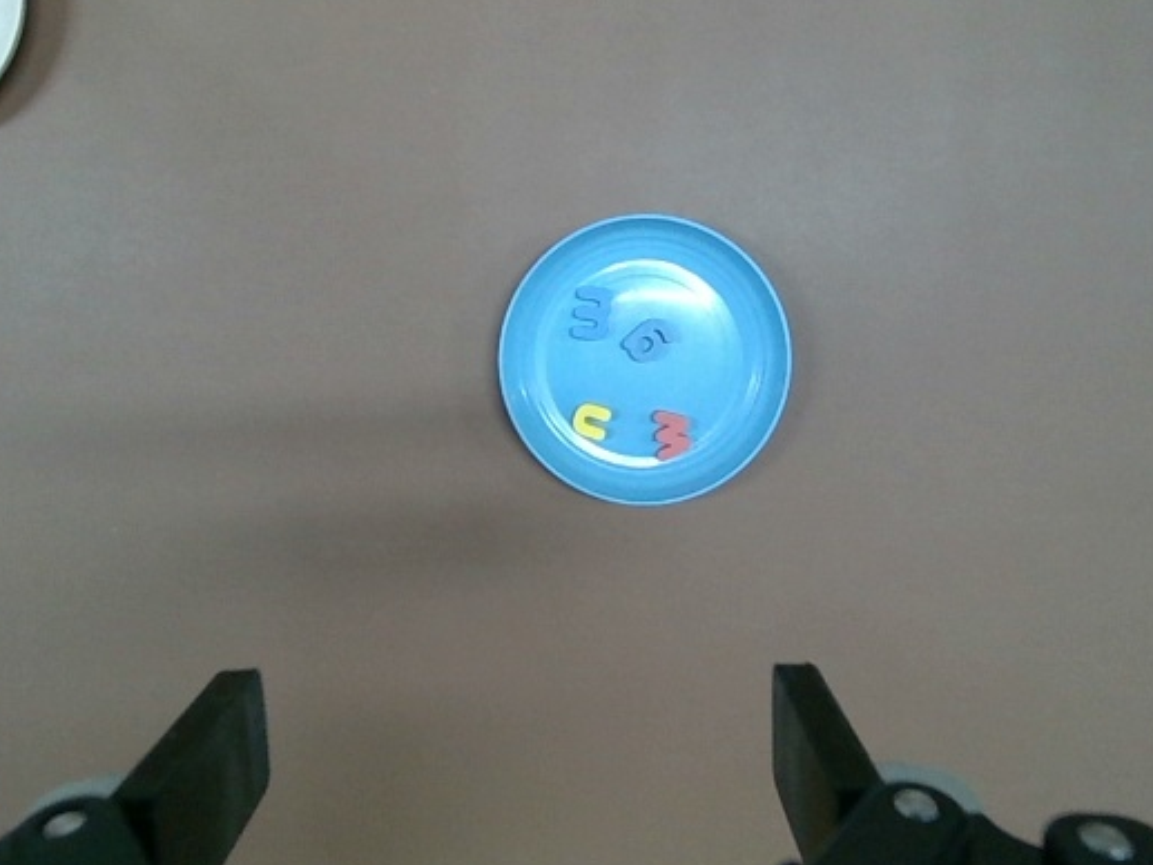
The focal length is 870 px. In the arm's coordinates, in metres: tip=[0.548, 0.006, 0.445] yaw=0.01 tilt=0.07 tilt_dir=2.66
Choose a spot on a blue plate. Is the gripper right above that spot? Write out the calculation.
Blue plate: pixel (645, 339)
Going straight down, the gripper lands at: (595, 397)
Error right in the image ~ 0.035 m
Error up in the image ~ 0.040 m
Image right, in the arm's axes = (cos(yaw), sin(yaw)) = (cos(0.01), sin(0.01)) = (1.000, 0.010)
Image up, in the arm's axes = (-sin(yaw), cos(yaw)) = (-0.010, 1.000)
Move = error right * image right + error up * image up = 0.035 * (1.000, 0.010) + 0.040 * (-0.010, 1.000) = (0.035, 0.040) m
Goal = tip + move = (0.548, 0.006) + (0.035, 0.040) = (0.583, 0.046) m
Distance to move = sqrt(0.035**2 + 0.040**2) = 0.053 m
Lined up (within 0.02 m)? 0.053 >= 0.02, so no
